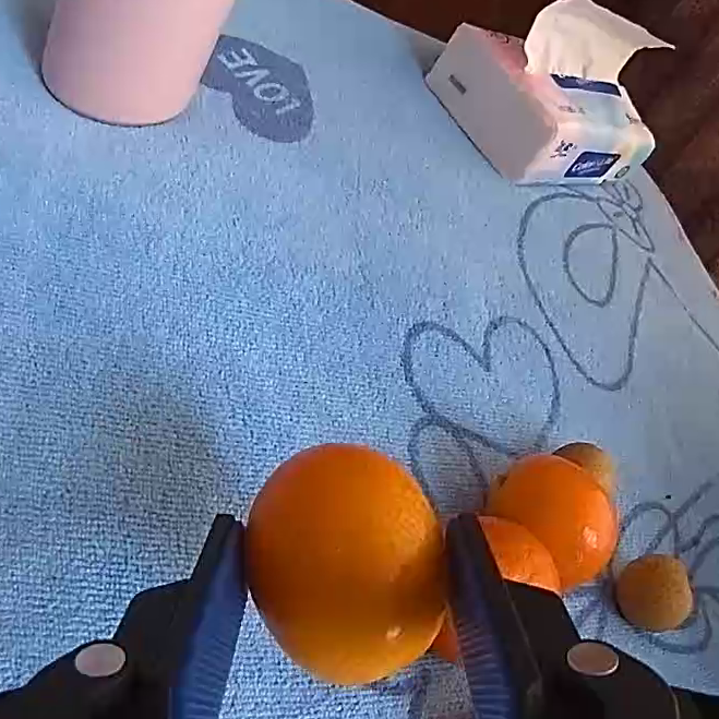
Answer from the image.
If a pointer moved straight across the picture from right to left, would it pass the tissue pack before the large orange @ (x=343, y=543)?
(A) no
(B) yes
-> (B) yes
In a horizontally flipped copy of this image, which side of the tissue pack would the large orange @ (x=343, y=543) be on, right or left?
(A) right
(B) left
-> (A) right
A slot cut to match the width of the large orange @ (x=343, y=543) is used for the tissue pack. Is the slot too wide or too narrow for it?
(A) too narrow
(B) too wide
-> (A) too narrow
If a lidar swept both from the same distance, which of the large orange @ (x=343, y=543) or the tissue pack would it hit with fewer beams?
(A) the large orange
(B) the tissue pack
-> (A) the large orange
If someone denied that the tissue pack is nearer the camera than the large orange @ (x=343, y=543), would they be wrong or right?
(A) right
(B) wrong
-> (A) right
